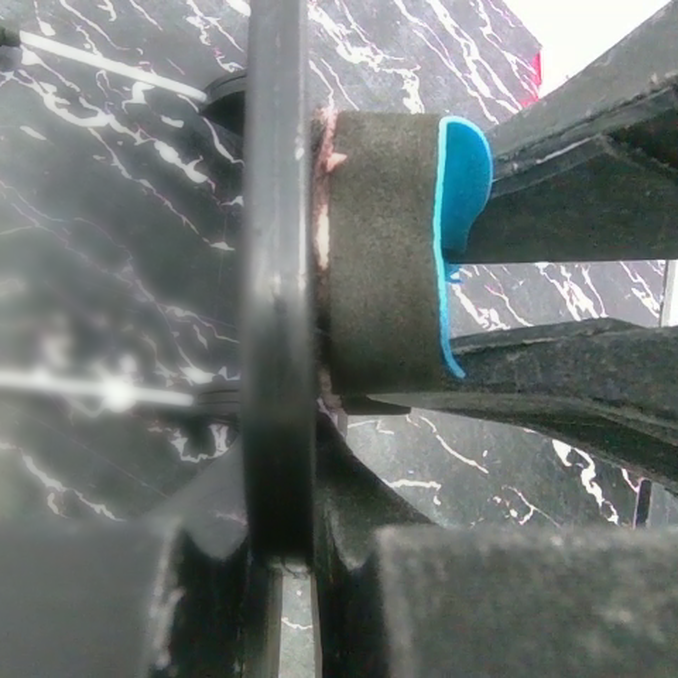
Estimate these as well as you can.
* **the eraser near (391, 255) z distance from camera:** 71 millimetres
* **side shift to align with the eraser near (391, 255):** 12 millimetres right
